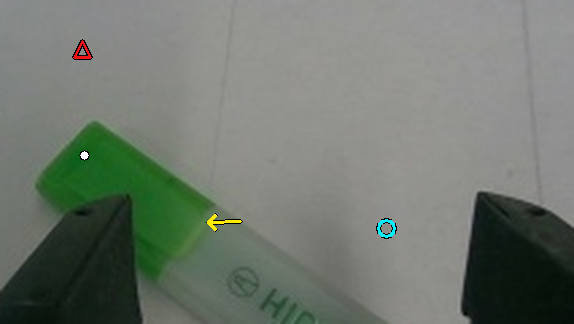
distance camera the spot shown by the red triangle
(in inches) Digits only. 7
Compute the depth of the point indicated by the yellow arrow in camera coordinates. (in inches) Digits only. 5
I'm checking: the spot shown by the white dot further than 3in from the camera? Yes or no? yes
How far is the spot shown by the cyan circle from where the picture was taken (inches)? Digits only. 6
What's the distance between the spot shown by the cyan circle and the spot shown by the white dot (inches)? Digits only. 3
